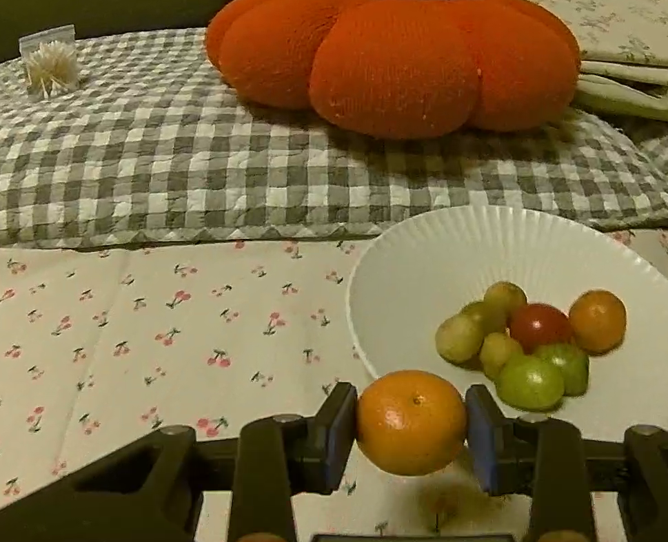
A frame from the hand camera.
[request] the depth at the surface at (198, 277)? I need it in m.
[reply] About 0.36 m
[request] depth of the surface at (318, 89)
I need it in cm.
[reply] About 36 cm
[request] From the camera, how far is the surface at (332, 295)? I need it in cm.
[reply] About 34 cm
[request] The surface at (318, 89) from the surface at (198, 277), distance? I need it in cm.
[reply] About 16 cm
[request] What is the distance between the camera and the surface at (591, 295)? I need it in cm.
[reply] About 28 cm
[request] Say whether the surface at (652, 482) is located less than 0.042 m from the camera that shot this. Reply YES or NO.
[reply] NO
